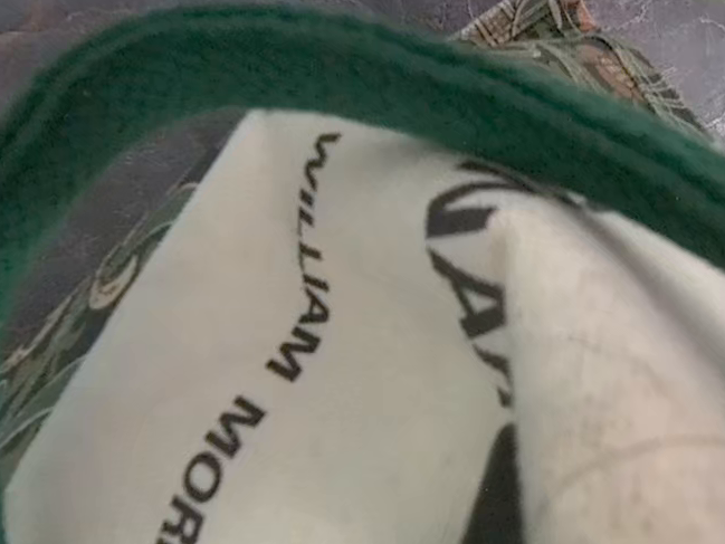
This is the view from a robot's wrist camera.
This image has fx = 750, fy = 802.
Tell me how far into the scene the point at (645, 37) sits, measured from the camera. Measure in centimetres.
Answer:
37.7 cm
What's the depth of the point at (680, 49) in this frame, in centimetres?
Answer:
39.0 cm
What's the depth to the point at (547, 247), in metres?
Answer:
0.089 m
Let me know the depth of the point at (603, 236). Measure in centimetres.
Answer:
9.0 cm
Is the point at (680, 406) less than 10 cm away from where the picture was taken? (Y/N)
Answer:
Y
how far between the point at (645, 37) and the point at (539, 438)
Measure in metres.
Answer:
0.354 m
